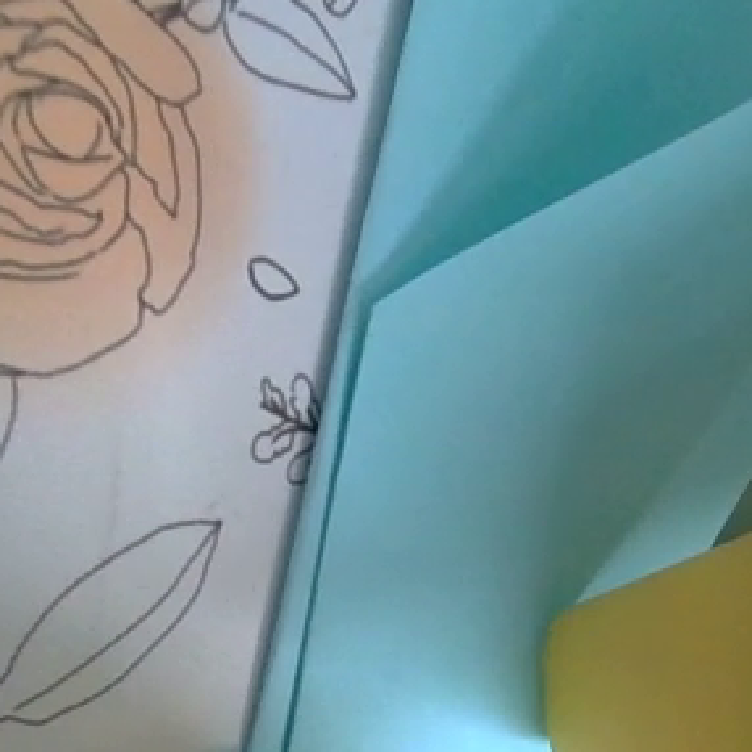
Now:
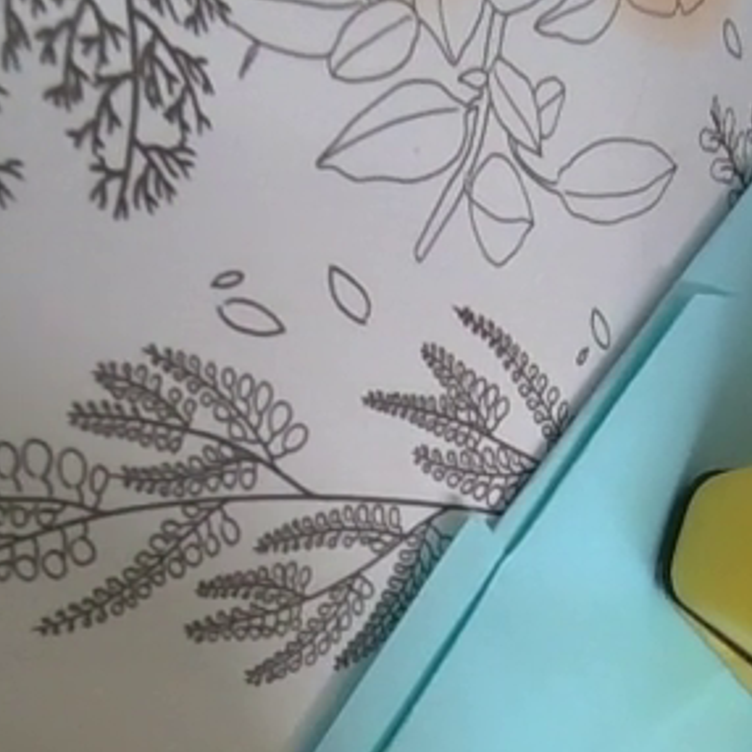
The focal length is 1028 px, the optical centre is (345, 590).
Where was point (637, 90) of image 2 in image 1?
[104, 483]
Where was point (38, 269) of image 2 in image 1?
out of view
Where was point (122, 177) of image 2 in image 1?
out of view
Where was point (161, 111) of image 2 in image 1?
out of view
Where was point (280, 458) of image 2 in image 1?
out of view
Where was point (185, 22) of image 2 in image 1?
out of view
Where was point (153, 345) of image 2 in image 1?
out of view
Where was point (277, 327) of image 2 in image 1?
out of view
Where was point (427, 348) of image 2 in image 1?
out of view
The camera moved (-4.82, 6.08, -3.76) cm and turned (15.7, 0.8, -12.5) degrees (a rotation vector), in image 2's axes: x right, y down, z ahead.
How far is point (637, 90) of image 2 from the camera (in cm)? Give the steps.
In image 1: (104, 483)
Lens distortion: small
Without the rotation = (104, 483) rotated by (-15.7, -0.8, 12.5) degrees = (86, 713)
Disparity in y = 713 - 90 = 623 px
Pixels from centre = 713 - 590 = 123 px
Depth = (focal length * move down - pixels from centre * move ahead) / disparity = (1028 * 6.08 - 123 * (-3.76)) / 623 = (6250.24 - (-462.48)) / 623 = 6712.72 / 623 = 10.8 cm
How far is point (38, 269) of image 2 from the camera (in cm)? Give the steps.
In image 1: out of view, so can't triangulate
Depth ≈ 6.9 cm
